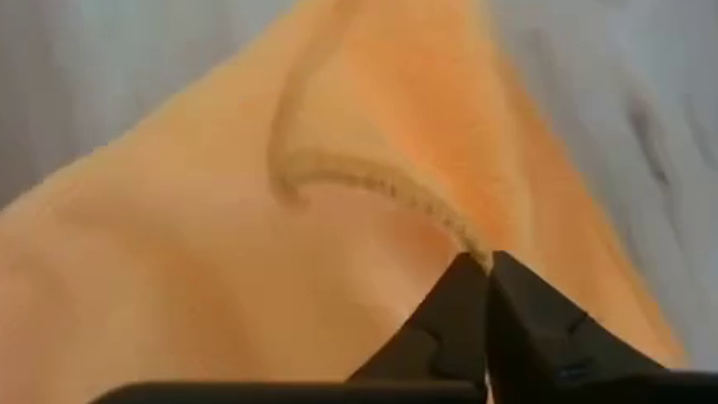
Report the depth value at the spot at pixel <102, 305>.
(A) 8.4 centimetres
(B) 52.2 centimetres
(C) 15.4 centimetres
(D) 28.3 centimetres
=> (C) 15.4 centimetres
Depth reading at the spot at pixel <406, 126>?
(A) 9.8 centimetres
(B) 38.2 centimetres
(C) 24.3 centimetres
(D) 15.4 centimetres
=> (D) 15.4 centimetres
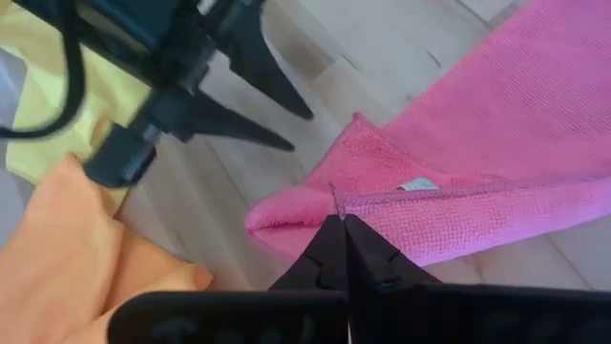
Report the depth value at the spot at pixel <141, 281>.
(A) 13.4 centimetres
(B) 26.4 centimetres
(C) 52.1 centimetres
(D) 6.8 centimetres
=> (B) 26.4 centimetres
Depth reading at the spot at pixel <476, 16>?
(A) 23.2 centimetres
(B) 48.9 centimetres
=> (A) 23.2 centimetres
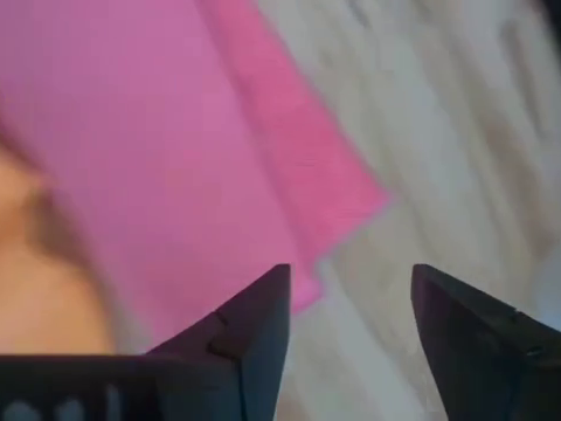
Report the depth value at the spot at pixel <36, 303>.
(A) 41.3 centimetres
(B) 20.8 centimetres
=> (B) 20.8 centimetres
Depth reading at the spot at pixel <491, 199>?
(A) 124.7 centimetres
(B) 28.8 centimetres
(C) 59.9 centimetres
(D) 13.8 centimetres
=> (B) 28.8 centimetres
